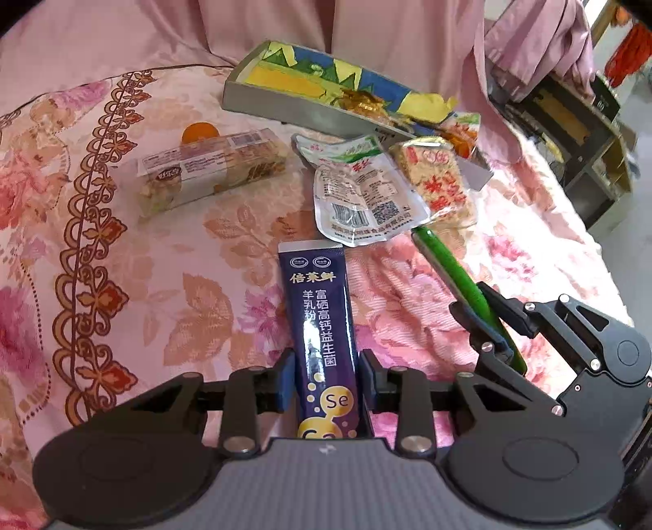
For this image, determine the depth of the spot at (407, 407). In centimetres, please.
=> 7.6 cm from the camera.
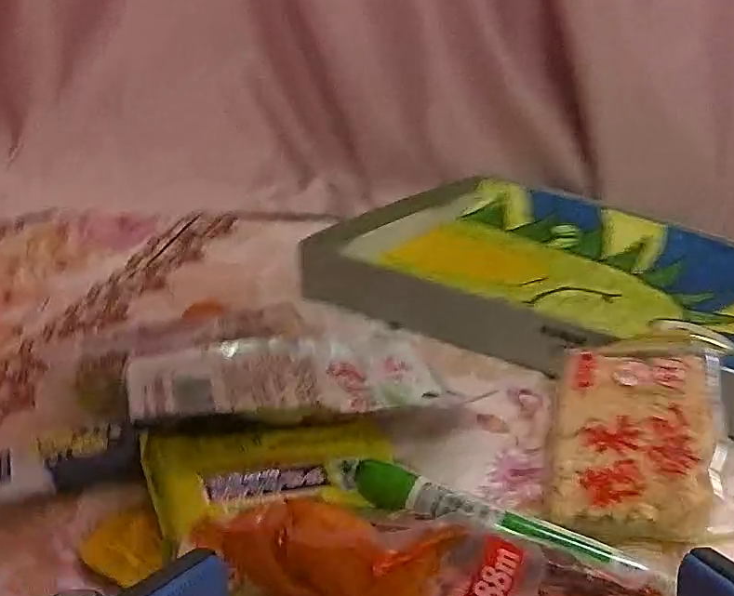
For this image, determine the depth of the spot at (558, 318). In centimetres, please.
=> 34.7 cm from the camera.
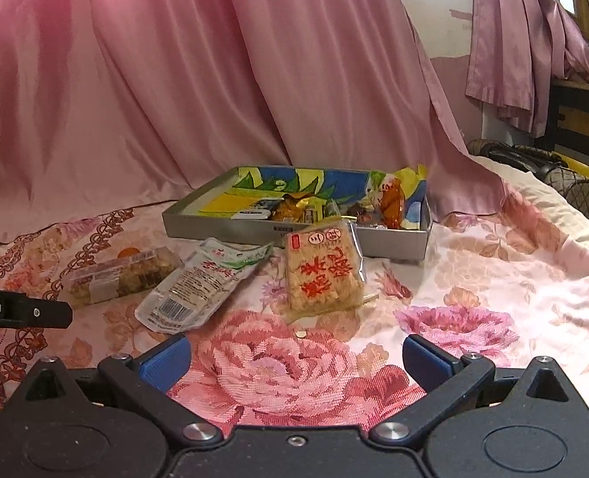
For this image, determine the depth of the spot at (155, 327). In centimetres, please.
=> 27.9 cm from the camera.
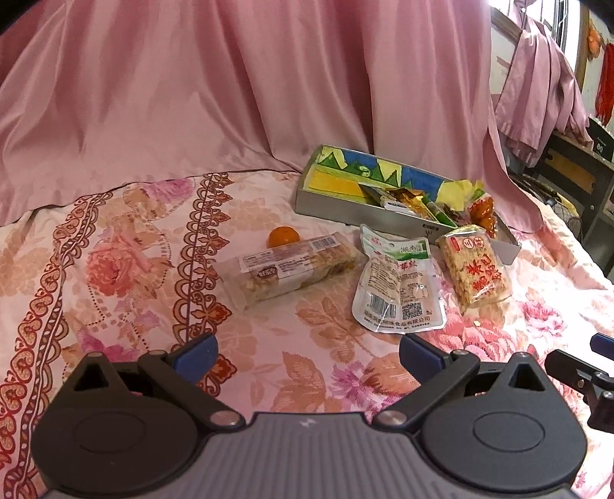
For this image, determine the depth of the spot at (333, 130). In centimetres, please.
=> 52.7 cm from the camera.
